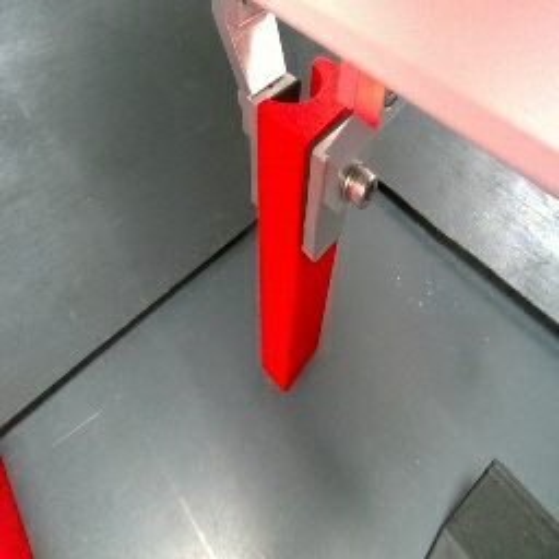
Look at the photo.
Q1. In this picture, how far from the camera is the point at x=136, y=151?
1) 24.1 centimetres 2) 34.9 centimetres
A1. 1

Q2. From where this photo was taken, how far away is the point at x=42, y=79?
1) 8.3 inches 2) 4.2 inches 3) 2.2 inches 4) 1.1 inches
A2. 1

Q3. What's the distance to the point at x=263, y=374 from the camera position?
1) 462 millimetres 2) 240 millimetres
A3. 2

